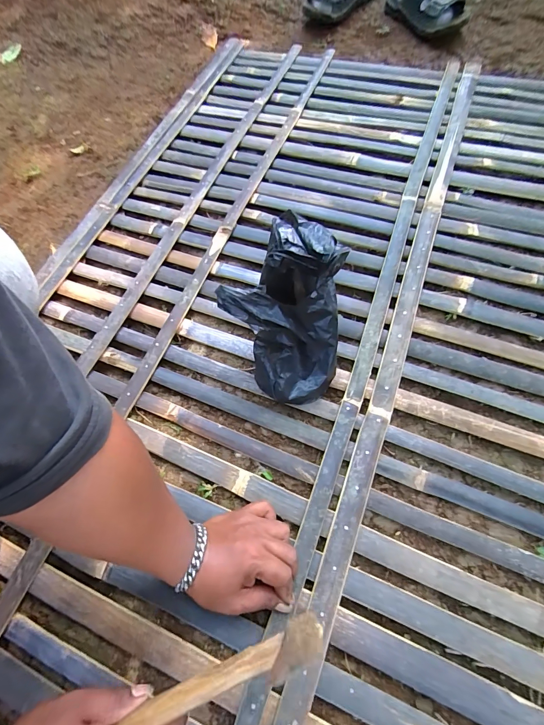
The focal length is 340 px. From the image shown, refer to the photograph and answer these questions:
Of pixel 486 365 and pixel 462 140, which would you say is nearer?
pixel 486 365

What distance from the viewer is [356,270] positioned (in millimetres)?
591

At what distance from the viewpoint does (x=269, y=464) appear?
448 mm

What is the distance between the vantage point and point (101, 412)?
228 mm

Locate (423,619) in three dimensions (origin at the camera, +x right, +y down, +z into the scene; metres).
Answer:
(0.164, 0.280, 0.365)

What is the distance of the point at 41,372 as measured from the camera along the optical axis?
187 mm

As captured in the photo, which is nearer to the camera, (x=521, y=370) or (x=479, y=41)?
(x=521, y=370)

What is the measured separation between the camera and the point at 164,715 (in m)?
0.271

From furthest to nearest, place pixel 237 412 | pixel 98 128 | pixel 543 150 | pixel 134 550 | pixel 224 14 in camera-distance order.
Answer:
pixel 224 14 → pixel 98 128 → pixel 543 150 → pixel 237 412 → pixel 134 550

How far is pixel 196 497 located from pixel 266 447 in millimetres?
111

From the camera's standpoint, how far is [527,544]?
0.401 meters

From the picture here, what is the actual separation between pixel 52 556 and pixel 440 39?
1.347 metres

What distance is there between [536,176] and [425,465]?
61.8 cm

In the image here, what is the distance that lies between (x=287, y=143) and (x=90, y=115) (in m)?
0.531

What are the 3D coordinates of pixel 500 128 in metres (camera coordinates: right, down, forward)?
(0.479, -0.491, 0.731)

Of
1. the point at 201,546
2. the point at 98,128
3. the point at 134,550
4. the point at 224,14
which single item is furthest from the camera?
the point at 224,14

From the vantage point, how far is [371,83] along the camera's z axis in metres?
0.831

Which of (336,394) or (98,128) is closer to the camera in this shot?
(336,394)

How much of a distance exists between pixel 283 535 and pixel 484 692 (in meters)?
0.244

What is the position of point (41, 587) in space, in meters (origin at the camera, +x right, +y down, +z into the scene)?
(-0.275, 0.270, 0.394)

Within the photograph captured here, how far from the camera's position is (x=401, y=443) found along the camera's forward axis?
44.9 centimetres

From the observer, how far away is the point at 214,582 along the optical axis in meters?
0.336

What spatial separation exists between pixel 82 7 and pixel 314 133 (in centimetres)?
96.9
